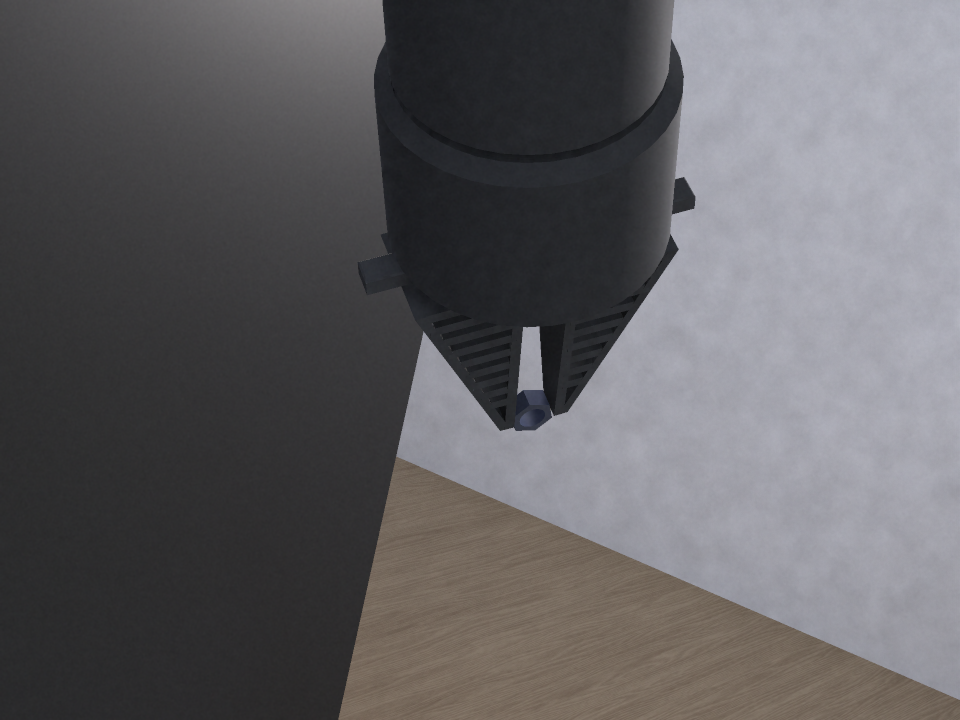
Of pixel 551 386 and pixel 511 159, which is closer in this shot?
pixel 511 159

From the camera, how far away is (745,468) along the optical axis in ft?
9.726

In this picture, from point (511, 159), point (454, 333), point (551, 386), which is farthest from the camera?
point (551, 386)

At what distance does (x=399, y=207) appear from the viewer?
476 mm

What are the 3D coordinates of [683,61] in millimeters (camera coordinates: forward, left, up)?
(2917, -334, 491)

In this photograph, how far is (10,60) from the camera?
2.119 feet

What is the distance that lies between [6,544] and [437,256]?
32.9 centimetres

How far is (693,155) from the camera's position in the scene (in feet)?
9.618

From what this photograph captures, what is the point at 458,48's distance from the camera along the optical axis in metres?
0.417

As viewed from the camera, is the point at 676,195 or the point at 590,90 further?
the point at 676,195

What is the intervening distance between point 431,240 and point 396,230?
2.0 cm

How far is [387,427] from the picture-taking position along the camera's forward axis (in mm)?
894

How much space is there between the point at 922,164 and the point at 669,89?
2.381 meters

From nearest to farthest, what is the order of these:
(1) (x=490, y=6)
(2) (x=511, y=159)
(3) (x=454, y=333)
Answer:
(1) (x=490, y=6) → (2) (x=511, y=159) → (3) (x=454, y=333)

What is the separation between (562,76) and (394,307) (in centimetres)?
45.2

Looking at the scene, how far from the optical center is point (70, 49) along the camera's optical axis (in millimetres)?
664

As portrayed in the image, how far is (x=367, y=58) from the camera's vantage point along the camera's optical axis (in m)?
0.788

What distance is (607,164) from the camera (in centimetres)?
44.4

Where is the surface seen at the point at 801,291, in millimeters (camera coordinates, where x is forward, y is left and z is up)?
(2870, -520, 111)

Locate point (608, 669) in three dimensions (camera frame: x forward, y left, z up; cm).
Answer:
(265.9, -19.3, -46.4)

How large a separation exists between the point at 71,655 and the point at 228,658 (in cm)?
10.2

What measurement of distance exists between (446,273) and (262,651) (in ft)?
1.472

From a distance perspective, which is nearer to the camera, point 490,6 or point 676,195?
point 490,6
